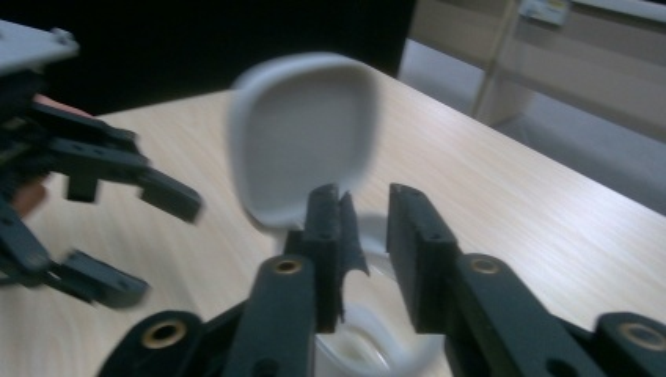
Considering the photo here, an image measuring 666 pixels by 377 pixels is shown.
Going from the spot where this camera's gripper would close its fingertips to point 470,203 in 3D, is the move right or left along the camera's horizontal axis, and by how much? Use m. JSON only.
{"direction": "right", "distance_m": 0.137}

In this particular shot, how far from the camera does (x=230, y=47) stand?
828 mm

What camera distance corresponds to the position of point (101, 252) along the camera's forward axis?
27.0 cm

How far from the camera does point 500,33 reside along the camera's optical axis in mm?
1533

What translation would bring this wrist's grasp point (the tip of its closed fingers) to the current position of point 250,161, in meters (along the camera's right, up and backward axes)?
(-0.041, 0.017, -0.023)

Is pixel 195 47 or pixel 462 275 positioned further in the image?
pixel 195 47

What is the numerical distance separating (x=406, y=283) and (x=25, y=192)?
208 mm

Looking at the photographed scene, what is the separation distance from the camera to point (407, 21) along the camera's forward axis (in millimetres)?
1347

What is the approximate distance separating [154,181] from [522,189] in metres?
0.38

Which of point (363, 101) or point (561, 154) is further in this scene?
point (561, 154)

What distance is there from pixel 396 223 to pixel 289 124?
0.07m

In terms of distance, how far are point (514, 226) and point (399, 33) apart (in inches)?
47.89

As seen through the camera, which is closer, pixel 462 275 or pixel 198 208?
pixel 462 275

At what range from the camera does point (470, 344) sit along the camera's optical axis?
0.07 meters

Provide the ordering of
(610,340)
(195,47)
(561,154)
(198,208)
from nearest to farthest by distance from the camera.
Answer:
1. (610,340)
2. (198,208)
3. (195,47)
4. (561,154)

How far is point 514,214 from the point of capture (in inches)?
13.97

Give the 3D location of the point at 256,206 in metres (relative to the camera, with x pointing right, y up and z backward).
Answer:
(-0.033, -0.008, -0.150)

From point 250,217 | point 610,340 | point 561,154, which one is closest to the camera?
point 610,340

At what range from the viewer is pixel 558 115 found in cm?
201.0

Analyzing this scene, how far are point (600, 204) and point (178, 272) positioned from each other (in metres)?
0.44

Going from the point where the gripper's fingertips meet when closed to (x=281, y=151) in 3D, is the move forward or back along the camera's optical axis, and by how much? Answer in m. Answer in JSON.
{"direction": "forward", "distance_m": 0.033}

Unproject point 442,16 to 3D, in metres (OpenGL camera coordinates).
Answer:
(0.558, 0.875, -1.727)

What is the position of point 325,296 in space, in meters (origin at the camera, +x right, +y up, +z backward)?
(-0.001, -0.023, -0.074)

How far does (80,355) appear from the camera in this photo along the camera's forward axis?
0.21 m

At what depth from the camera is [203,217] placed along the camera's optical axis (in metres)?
0.31

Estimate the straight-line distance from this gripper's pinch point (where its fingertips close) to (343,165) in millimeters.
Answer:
70

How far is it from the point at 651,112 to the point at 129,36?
172.6 centimetres
